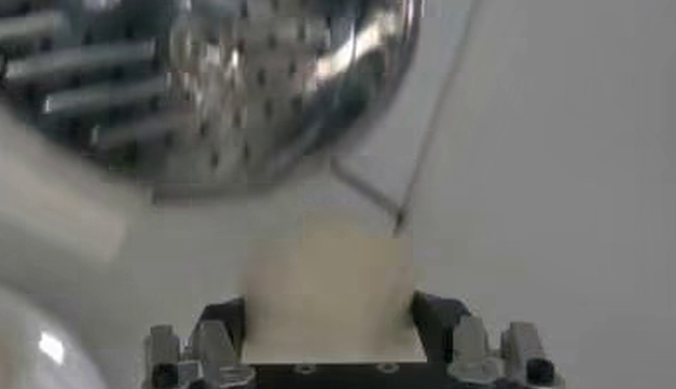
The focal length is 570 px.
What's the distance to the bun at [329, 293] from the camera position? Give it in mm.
230 millimetres.
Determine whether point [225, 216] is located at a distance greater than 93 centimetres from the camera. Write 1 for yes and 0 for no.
0
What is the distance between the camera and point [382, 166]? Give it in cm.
61.5 centimetres.
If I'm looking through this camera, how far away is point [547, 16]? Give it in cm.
69.1 centimetres.
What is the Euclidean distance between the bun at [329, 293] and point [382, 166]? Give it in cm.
39.5 centimetres.
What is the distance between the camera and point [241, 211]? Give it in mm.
528 millimetres.
